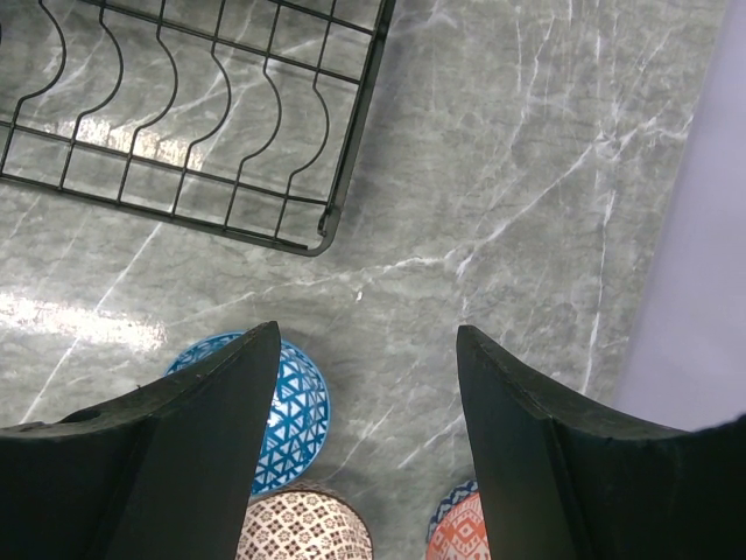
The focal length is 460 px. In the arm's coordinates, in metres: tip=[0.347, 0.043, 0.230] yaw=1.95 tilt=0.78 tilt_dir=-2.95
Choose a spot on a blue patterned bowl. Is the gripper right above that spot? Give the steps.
Blue patterned bowl: pixel (296, 431)
Spot straight below the gripper: (327, 270)
Gap right in the image ≈ -0.027 m
Gap up in the image ≈ -0.119 m
Image right, in the arm's axes = (cos(yaw), sin(yaw)) = (cos(1.95), sin(1.95)) = (-0.370, 0.929)
Image up, in the arm's axes = (-sin(yaw), cos(yaw)) = (-0.929, -0.370)
Move = gap right * image right + gap up * image up = -0.027 * (-0.370, 0.929) + (-0.119) * (-0.929, -0.370) = (0.121, 0.019) m
Goal = tip + move = (0.347, 0.043) + (0.121, 0.019) = (0.468, 0.062) m
Distance to move = sqrt(0.121^2 + 0.019^2) = 0.122 m
Lined up (within 0.02 m)? 0.122 >= 0.02, so no
